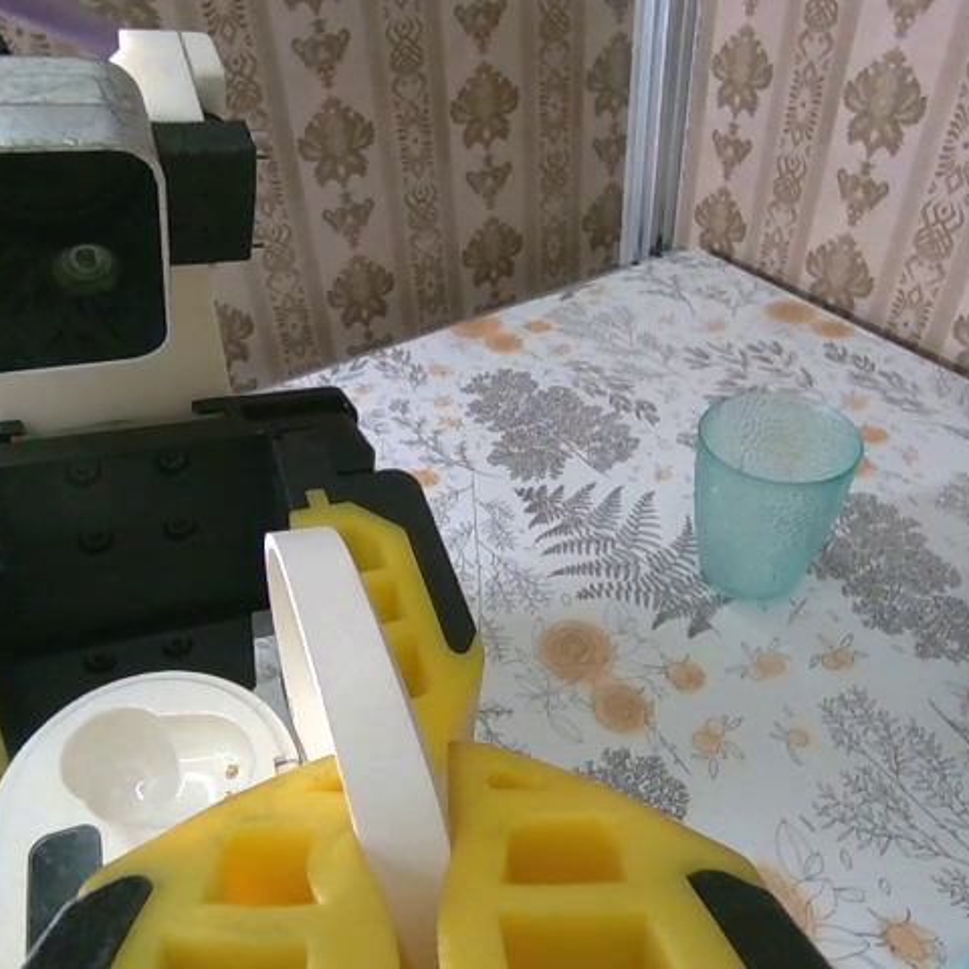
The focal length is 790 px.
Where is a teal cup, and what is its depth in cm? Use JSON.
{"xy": [780, 455], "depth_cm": 41.1}
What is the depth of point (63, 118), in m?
0.102
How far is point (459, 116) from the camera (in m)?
0.697
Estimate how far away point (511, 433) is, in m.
0.582
